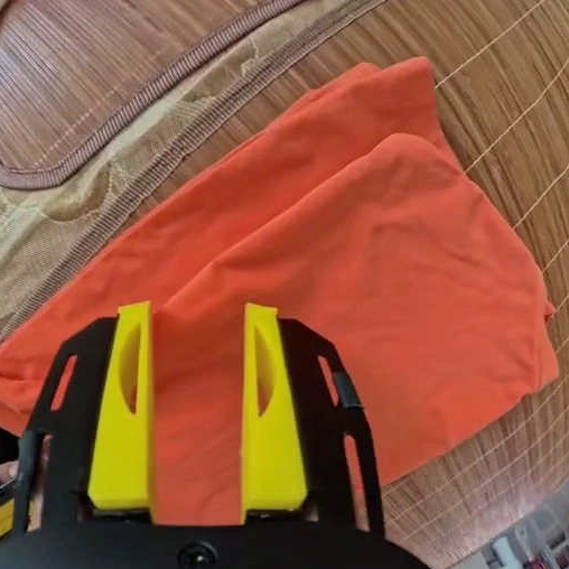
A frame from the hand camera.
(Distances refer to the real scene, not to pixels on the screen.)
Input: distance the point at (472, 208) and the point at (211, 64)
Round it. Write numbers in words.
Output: Eighteen centimetres
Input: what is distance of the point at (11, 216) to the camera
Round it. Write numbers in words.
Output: Fifteen centimetres
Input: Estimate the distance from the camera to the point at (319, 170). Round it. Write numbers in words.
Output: Seventeen centimetres
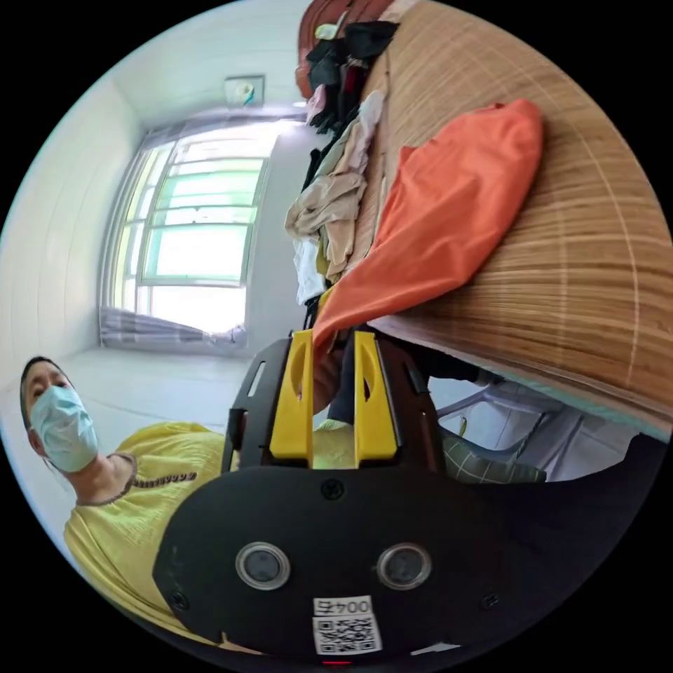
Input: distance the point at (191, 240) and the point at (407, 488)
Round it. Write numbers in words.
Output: Two hundred thirty-six centimetres
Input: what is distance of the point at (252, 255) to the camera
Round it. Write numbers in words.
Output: One hundred sixty-four centimetres
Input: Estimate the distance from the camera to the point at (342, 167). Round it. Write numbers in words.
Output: Forty-seven centimetres
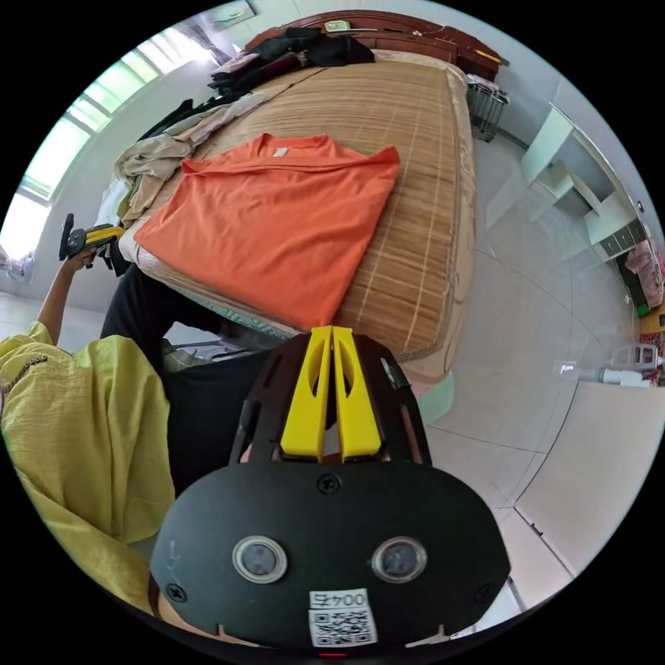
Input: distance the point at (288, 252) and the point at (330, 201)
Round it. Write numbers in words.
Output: Twelve centimetres
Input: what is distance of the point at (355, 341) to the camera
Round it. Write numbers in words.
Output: Eleven centimetres
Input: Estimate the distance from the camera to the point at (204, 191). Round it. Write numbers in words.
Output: Thirty-two centimetres
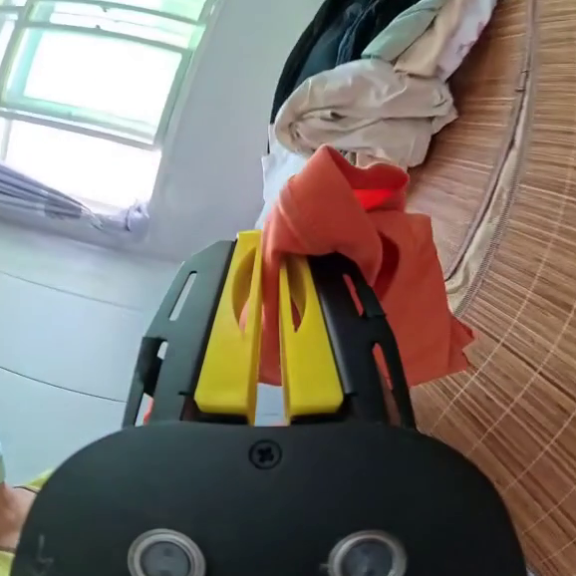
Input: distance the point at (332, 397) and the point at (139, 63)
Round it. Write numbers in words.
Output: One hundred ninety-three centimetres
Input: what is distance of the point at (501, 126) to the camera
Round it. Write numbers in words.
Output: Twenty-nine centimetres
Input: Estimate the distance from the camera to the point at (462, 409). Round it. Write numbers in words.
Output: Twenty-nine centimetres
